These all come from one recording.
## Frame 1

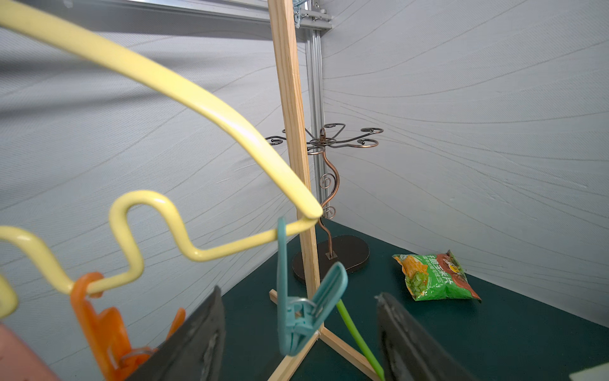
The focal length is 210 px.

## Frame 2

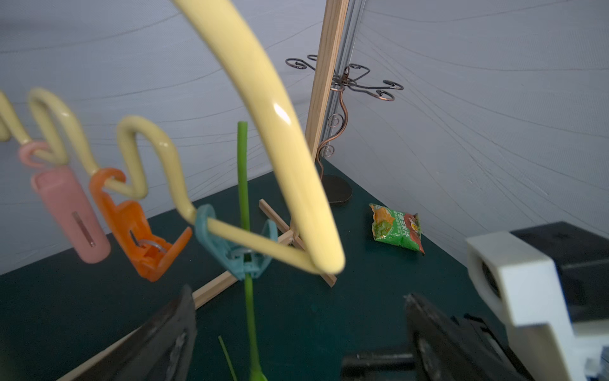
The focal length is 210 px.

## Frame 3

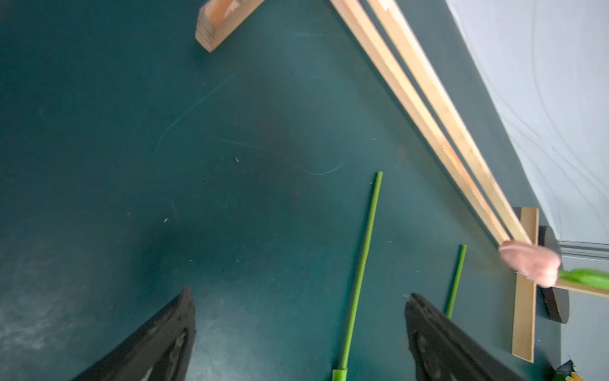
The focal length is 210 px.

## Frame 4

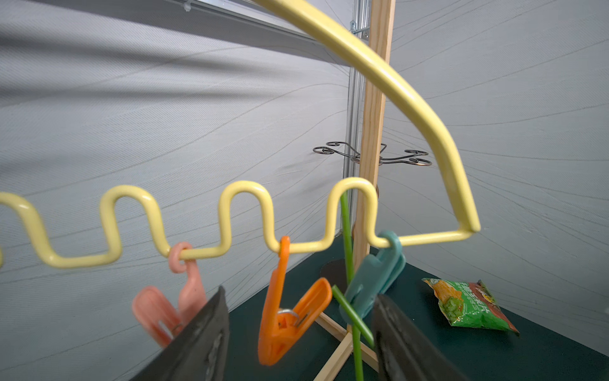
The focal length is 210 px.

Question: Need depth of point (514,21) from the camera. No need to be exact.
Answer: 42 cm.

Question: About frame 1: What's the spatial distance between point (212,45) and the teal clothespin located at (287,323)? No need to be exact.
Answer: 48 cm.

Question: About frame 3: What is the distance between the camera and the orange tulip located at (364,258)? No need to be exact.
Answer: 20 cm.

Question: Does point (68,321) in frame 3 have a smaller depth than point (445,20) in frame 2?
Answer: Yes.

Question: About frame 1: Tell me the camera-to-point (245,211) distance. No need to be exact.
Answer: 56 cm.

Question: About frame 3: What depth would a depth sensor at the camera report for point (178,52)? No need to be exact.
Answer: 13 cm.

